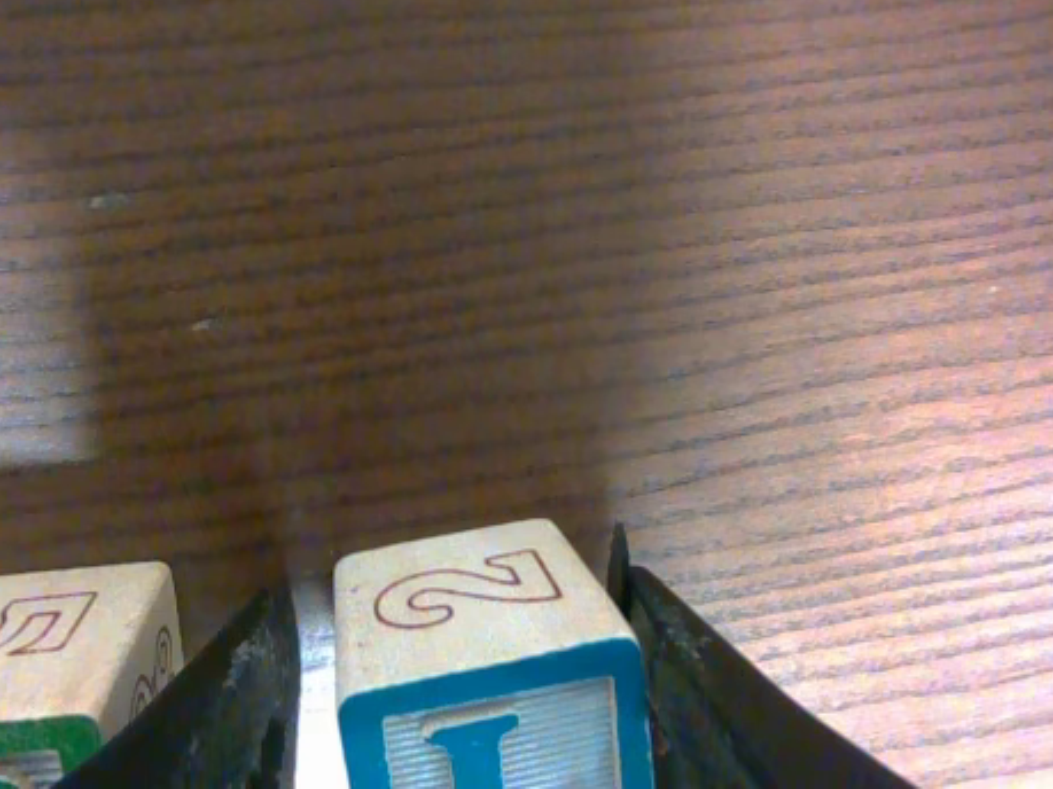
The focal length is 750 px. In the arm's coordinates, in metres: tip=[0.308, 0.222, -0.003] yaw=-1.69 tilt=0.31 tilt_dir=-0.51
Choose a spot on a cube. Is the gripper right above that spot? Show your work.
Cube: at (489, 677)
Where the gripper would land: (438, 645)
Gap right in the image ≈ 0.002 m
Gap up in the image ≈ 0.010 m (measured in the arm's xy plane; from this camera angle, the point appears below the landing spot)
Image right, in the arm's axes = (cos(yaw), sin(yaw)) = (cos(-1.69), sin(-1.69)) = (-0.119, -0.993)
Image up, in the arm's axes = (-sin(yaw), cos(yaw)) = (0.993, -0.119)
Move = gap right · image right + gap up · image up = 0.002 · (-0.119, -0.993) + 0.010 · (0.993, -0.119) = (0.010, -0.003) m
Goal = tip + move = (0.308, 0.222) + (0.010, -0.003) = (0.318, 0.219) m
Length of the move = √(0.010² + (-0.003)²) = 0.010 m
Lined up (within 0.02 m)? 0.010 < 0.02, so yes
